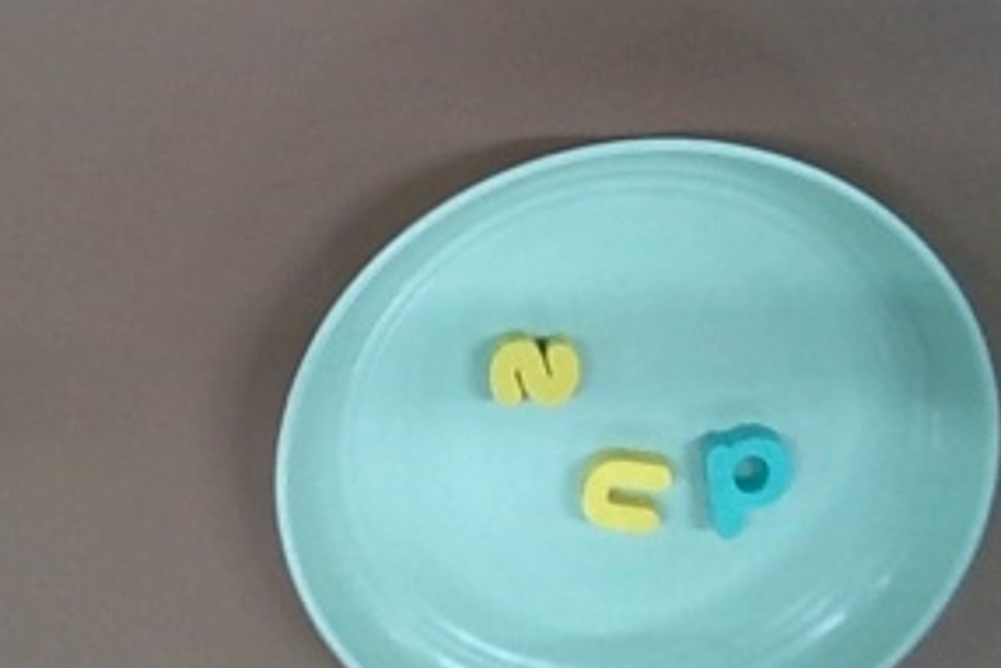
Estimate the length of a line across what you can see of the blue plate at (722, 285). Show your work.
Physical span: about 19.8 cm
Opposite edges: (288, 564), (986, 346)
Apparent span = sqrt((986 - 288)^2 + (564 - 346)^2) = 731 px
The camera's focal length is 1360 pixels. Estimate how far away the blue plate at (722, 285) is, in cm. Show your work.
Depth = focal length * physical span / apparent span = 1360 * 19.8 / 731 = 36.8 cm
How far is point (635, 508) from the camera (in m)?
0.390
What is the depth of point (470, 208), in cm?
35.4
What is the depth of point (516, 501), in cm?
39.5
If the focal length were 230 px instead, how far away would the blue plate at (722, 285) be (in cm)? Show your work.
Depth = focal length * physical span / apparent span = 230 * 19.8 / 731 = 6.2 cm
